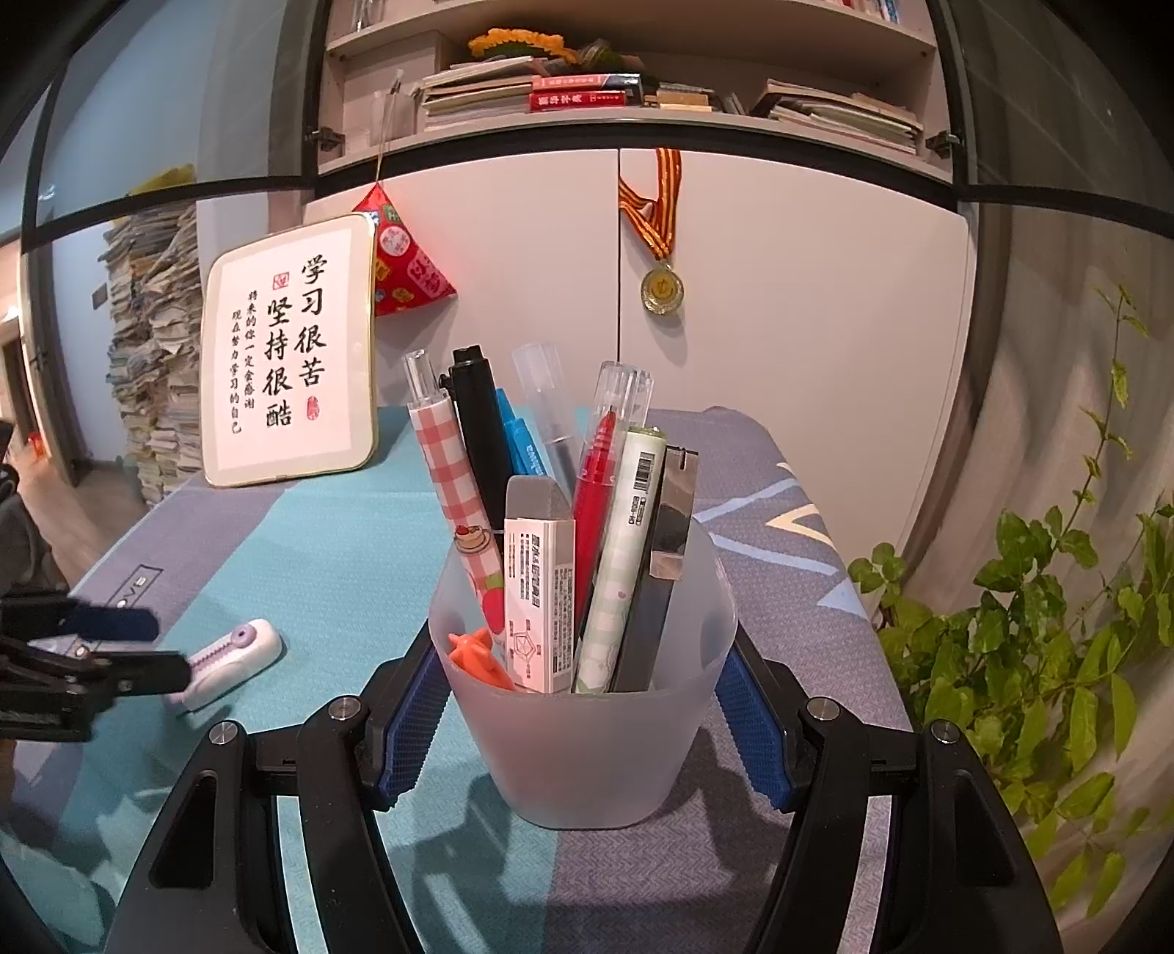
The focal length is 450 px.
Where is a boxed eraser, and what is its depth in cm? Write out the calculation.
Position in the image: (540, 595)
Edge pixels: (504, 585), (573, 585)
Size in pixels = 573 − 504 = 69 px
Physical size ≈ 1.7 cm
Distance = focal length × physical size ÷ size in pixels = 450 × 1.7 ÷ 69 = 11.1 cm
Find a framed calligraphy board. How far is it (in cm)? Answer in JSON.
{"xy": [290, 360], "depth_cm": 32.5}
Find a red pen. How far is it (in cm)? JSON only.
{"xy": [599, 500], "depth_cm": 11.2}
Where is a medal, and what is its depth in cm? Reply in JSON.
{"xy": [662, 290], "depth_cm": 52.8}
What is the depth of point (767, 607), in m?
0.22
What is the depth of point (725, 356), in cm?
57.5
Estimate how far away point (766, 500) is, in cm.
30.3
